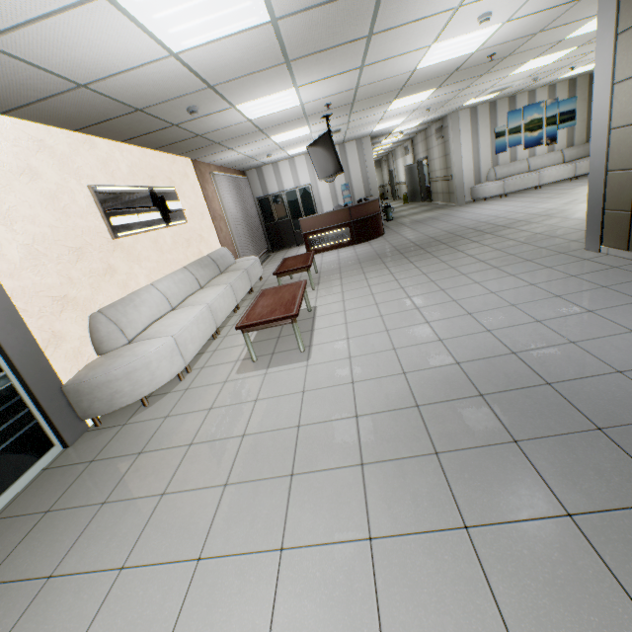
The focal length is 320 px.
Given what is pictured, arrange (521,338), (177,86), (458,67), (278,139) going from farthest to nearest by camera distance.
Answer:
(278,139) > (458,67) > (177,86) > (521,338)

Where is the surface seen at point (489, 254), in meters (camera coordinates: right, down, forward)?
(3.20, -1.14, 5.83)

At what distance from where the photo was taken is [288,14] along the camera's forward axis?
2.88 meters

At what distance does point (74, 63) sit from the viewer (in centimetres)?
274

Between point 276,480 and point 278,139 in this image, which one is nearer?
point 276,480

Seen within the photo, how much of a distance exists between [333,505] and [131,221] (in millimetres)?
4922

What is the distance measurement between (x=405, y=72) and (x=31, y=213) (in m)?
5.88

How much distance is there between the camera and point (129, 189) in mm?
5055

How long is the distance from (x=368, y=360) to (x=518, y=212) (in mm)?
7886

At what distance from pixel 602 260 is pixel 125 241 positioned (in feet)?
22.5

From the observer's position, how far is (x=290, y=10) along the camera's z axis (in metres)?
2.80

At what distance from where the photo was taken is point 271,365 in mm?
3846

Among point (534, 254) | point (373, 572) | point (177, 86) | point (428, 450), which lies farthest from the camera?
point (534, 254)

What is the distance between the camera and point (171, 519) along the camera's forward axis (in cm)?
213

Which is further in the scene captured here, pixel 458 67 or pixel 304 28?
pixel 458 67

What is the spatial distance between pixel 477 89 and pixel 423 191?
8.94 meters

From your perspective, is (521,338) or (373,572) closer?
(373,572)

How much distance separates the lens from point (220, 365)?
4195mm

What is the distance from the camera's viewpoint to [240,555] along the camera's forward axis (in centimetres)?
179

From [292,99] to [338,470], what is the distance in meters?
5.61

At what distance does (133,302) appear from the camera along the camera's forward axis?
4395 mm

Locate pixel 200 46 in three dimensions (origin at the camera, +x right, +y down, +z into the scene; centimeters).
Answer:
(-110, -256, 301)

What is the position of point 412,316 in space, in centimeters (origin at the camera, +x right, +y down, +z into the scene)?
(127, 1, 416)
